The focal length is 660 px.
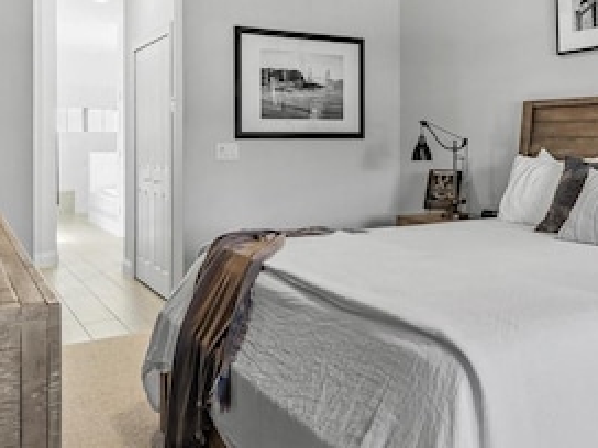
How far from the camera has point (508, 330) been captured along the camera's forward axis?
1.43 m

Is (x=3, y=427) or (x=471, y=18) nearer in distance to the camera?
(x=3, y=427)

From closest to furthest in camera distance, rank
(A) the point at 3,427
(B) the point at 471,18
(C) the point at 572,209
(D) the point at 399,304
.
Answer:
(A) the point at 3,427, (D) the point at 399,304, (C) the point at 572,209, (B) the point at 471,18

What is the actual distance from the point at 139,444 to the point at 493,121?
285 cm

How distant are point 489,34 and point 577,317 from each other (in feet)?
10.6

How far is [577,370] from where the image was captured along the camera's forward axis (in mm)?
1415

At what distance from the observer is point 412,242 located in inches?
107

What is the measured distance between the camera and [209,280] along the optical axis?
8.14ft

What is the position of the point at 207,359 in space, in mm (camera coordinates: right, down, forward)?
(-275, 430, 2295)

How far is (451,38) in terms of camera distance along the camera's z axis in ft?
15.3

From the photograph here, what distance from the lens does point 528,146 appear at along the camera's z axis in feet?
12.6

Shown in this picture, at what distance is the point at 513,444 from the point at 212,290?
52.8 inches

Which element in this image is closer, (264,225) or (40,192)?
(264,225)

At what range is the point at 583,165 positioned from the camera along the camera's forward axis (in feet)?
9.94

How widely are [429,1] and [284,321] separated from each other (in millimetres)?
3671

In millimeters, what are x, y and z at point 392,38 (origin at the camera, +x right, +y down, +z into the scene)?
(774, -1522, 5248)

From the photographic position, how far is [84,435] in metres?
3.00

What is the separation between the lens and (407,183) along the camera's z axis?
209 inches

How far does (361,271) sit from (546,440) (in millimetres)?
859

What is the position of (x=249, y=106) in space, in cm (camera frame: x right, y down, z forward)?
(-32, -86, 484)

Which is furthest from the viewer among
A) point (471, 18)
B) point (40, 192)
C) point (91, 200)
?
point (91, 200)

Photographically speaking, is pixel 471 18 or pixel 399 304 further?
pixel 471 18

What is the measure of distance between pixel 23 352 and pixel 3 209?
3.50 meters
